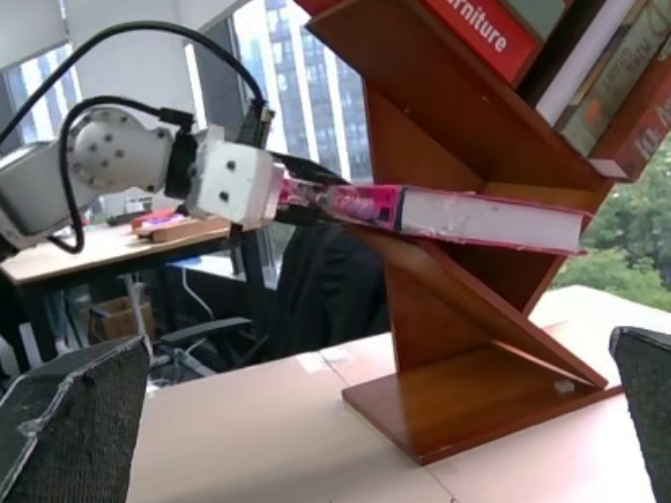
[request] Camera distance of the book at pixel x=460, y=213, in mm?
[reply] 379 mm
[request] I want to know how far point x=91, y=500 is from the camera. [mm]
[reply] 74 mm
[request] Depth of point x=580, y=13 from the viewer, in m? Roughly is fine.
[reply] 0.48 m
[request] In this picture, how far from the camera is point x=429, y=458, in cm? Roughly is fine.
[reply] 47 cm
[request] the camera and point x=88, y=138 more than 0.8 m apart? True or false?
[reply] false
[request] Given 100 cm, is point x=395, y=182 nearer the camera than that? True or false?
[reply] true
